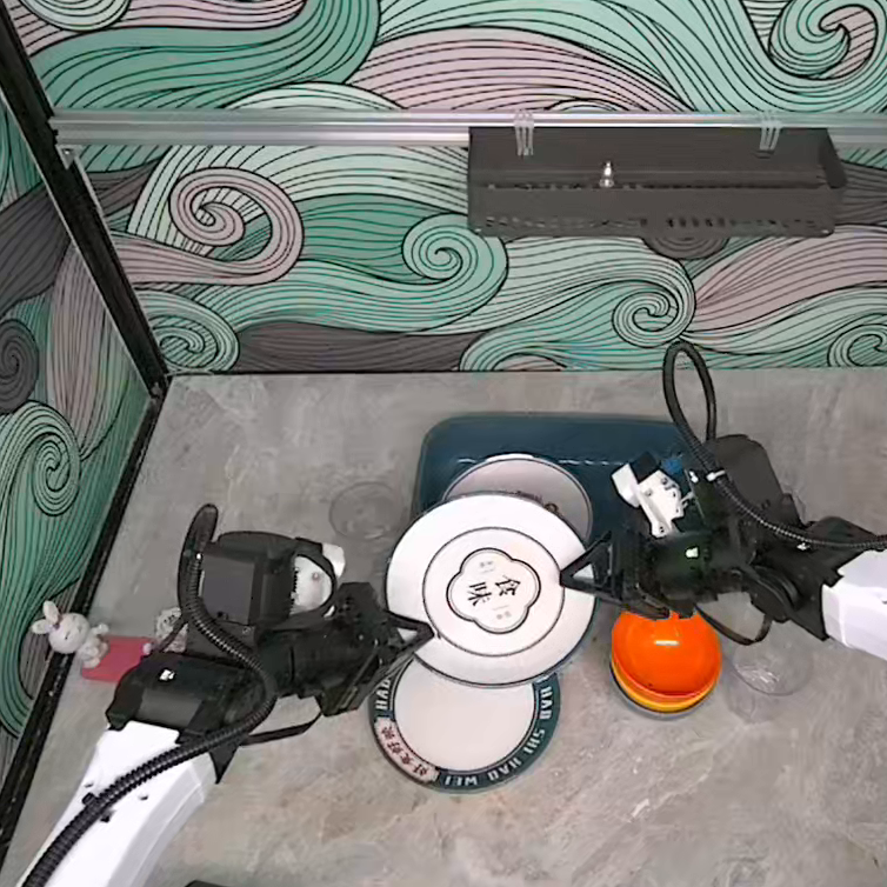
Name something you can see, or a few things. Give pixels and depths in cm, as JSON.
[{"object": "yellow middle bowl", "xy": [654, 705], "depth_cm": 86.2}]
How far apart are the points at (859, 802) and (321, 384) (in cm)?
86.9
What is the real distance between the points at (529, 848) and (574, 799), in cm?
6.4
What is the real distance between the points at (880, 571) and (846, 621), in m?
0.042
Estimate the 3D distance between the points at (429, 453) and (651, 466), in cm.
36.0
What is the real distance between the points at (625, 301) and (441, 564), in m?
0.549
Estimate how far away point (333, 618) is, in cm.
69.8
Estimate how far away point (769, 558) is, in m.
0.629
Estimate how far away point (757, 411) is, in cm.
120.2
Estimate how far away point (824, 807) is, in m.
0.856
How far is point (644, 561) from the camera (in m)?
0.729
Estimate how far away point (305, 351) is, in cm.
124.8
